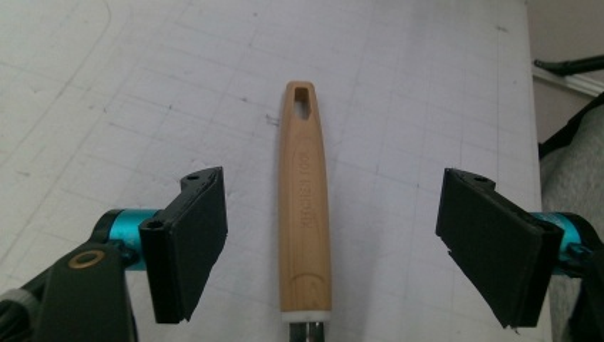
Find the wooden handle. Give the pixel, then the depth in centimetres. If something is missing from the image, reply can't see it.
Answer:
column 305, row 207, 14 cm
